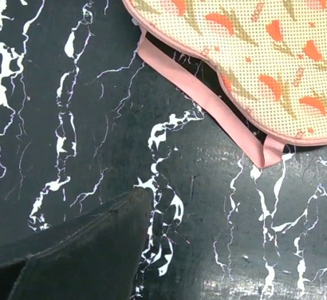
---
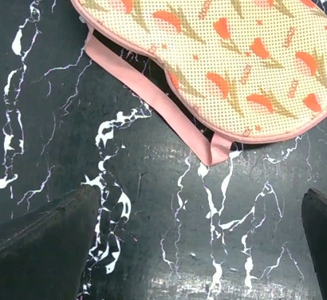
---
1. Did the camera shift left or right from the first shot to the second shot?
Right
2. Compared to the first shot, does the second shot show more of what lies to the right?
Yes
